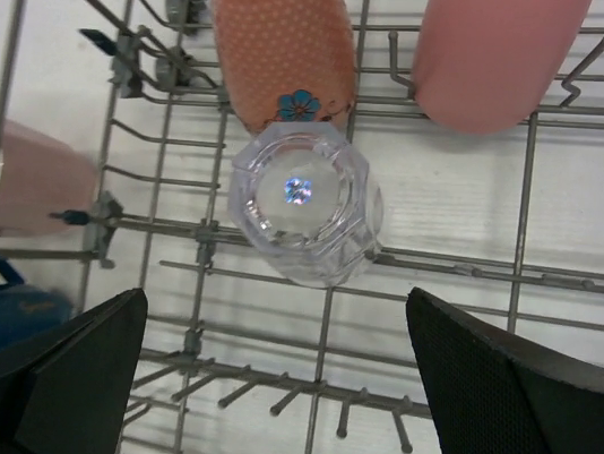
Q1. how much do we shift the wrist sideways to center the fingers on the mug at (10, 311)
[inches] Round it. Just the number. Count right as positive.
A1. -7

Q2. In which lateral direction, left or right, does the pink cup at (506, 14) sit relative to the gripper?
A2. right

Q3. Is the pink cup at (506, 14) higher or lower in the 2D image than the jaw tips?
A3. higher

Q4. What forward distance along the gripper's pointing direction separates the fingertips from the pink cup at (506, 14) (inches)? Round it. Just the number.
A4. 4

